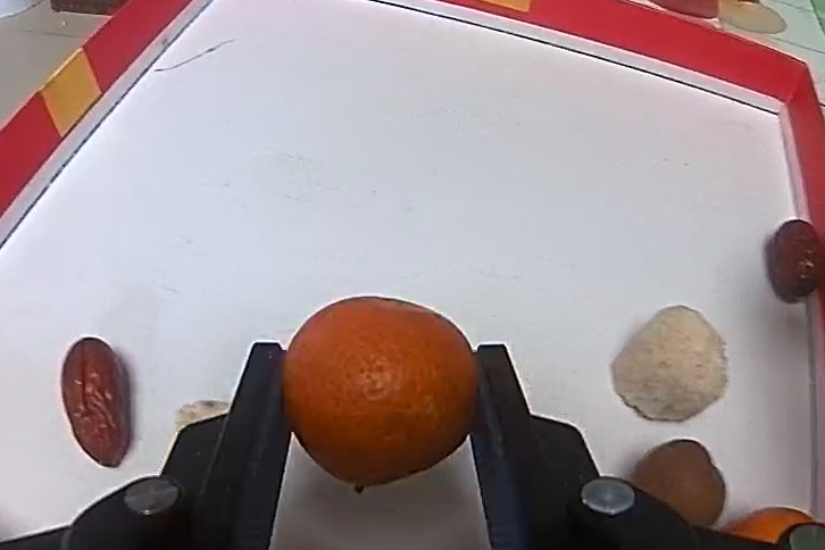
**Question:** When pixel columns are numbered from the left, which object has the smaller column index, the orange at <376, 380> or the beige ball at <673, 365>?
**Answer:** the orange

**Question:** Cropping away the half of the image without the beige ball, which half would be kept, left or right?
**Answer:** right

